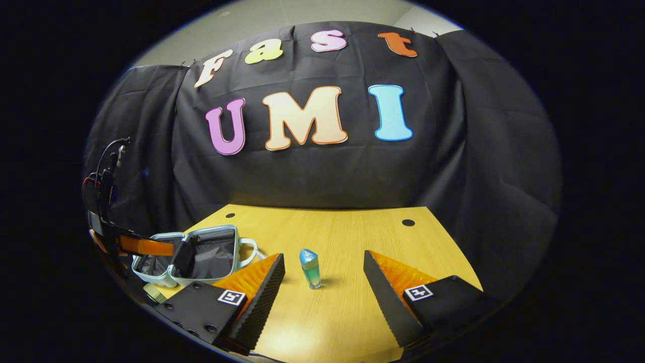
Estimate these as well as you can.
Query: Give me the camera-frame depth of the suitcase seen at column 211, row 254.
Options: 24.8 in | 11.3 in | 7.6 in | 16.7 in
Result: 16.7 in
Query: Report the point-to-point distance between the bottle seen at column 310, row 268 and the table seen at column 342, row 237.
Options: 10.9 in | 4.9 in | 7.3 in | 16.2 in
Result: 10.9 in
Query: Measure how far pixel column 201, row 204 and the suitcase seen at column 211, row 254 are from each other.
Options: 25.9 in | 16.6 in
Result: 25.9 in
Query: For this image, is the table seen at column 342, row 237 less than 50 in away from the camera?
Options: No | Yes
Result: Yes
